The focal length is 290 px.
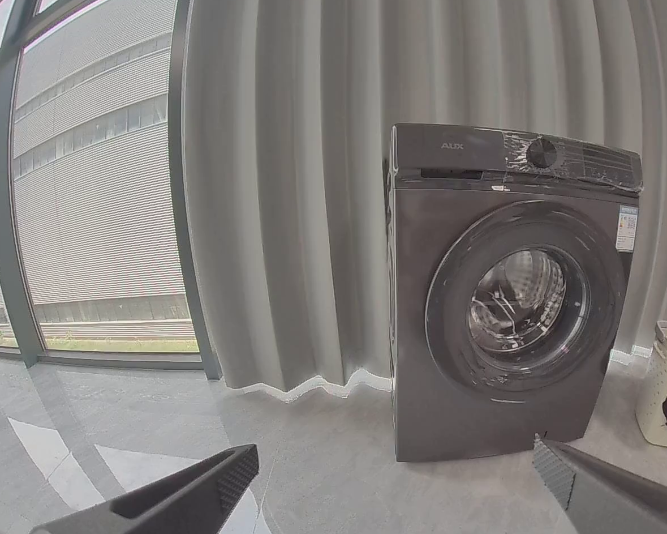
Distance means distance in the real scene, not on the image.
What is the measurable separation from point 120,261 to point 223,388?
0.878 m

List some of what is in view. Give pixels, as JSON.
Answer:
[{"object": "window", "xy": [72, 159]}]

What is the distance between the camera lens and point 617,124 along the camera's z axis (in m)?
0.794

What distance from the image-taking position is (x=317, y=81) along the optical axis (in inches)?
33.70

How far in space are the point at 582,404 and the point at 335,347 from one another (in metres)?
0.832

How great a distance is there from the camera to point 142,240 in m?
1.363

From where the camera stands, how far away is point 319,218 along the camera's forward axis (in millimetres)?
960

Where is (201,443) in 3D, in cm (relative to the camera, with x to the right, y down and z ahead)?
(-46.1, 56.4, 84.9)

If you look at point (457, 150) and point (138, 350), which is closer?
point (457, 150)

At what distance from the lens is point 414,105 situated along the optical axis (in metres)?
0.900

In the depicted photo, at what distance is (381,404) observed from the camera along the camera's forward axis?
98.3 cm

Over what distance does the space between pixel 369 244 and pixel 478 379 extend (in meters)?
0.568

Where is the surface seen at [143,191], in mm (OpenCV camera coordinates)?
(-903, -365, 1299)

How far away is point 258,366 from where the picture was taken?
44.71 inches

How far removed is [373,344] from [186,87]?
111.7 centimetres

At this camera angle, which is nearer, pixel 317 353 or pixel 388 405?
pixel 388 405

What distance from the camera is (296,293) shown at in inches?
41.63

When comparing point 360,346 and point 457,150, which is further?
point 360,346
